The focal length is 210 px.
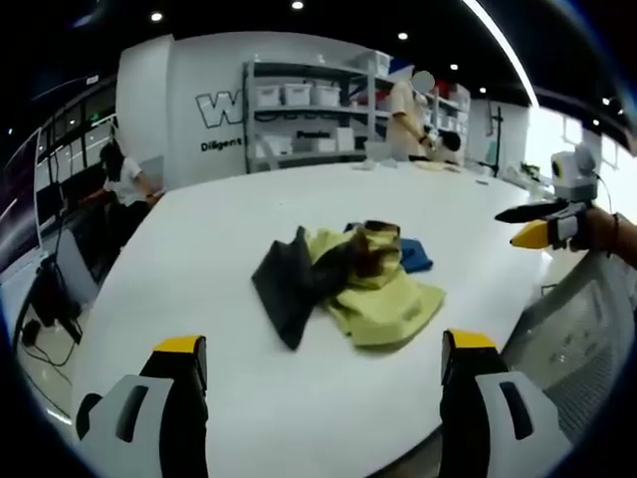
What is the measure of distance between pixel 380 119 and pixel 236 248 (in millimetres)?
3454

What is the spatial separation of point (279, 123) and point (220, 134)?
2.581 feet

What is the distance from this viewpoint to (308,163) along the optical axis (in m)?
2.793

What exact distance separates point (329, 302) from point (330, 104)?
2.441 m

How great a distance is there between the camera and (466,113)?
350.8 cm

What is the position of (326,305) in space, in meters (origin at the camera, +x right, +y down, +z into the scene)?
(0.005, 0.084, 0.258)

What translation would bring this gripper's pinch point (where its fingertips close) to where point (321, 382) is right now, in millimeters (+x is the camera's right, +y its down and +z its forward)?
(2, 87, 44)

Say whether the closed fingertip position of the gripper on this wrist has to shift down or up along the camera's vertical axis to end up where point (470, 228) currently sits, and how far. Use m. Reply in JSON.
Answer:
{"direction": "up", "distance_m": 0.077}

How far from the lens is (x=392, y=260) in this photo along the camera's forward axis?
288mm

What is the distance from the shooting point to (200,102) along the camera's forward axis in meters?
1.842

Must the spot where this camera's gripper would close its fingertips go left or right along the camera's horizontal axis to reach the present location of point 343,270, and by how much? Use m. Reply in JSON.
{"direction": "right", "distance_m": 0.028}

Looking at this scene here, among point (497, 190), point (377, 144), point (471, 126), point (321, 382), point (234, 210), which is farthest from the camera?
point (471, 126)

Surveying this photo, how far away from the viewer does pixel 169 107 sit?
1597 mm

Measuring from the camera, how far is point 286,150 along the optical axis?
2324mm

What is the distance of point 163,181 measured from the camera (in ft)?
5.054

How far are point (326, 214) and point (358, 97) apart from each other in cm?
310.3

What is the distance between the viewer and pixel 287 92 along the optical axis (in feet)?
5.926

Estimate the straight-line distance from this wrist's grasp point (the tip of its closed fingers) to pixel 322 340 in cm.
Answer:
11.0

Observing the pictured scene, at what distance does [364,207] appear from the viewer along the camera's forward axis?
576mm

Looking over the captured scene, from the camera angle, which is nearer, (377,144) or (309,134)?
(377,144)

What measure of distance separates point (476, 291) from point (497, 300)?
4.2 centimetres

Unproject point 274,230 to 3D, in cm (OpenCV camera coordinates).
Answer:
(-10.6, -1.8, 45.4)

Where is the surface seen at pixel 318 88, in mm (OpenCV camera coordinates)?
(-42, -1665, 1914)

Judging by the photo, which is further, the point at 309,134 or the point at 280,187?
the point at 309,134

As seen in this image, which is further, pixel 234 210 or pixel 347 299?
pixel 234 210

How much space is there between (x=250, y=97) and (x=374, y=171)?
152.2cm

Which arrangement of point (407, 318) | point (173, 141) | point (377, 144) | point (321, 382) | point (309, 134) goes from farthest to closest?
1. point (309, 134)
2. point (173, 141)
3. point (377, 144)
4. point (407, 318)
5. point (321, 382)
